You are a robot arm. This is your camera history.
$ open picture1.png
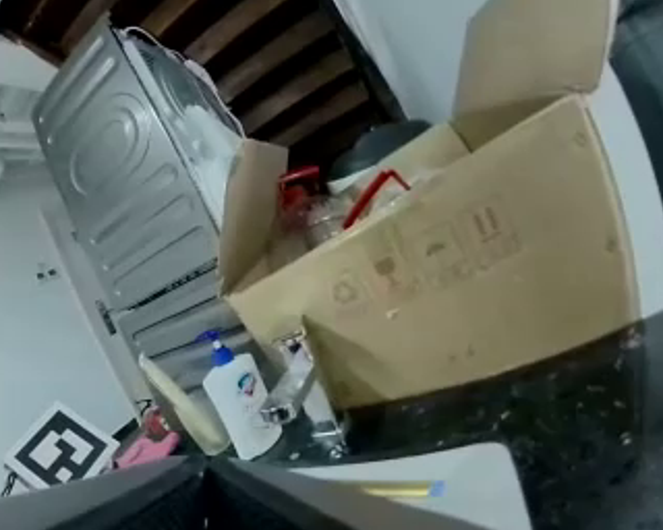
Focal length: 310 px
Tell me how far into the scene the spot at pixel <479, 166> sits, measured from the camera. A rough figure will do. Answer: 0.34 m
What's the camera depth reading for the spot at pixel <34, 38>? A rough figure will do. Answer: 0.94 m
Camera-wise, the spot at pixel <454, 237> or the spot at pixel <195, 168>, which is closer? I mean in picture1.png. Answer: The spot at pixel <454, 237>
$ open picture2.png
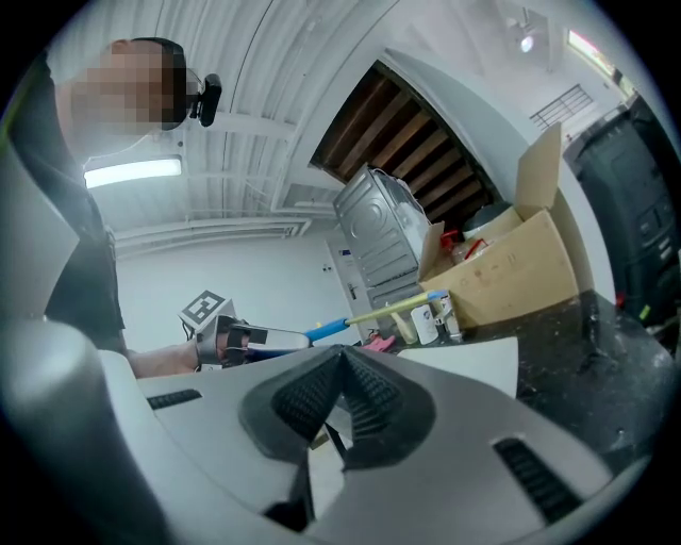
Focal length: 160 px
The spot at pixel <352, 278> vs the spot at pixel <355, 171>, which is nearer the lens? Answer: The spot at pixel <355, 171>
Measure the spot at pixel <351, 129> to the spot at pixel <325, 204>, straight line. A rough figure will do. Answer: 1.23 m
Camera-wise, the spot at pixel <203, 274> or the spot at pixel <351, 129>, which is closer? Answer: The spot at pixel <351, 129>
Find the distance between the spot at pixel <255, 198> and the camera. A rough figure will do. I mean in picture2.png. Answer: 2.05 m
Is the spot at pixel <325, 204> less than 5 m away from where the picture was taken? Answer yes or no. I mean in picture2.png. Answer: Yes
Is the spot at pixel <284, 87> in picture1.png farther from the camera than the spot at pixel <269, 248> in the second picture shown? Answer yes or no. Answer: No
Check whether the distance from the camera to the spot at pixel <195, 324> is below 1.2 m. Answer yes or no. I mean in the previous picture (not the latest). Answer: Yes
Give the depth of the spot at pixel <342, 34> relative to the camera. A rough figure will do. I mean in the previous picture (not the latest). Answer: 1.65 m
